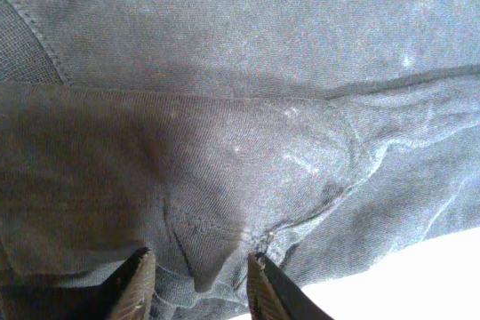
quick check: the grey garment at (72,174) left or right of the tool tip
left
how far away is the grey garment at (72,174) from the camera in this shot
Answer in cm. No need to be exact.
9
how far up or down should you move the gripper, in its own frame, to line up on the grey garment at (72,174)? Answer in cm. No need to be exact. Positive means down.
-3
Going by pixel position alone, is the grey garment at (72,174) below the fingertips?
no
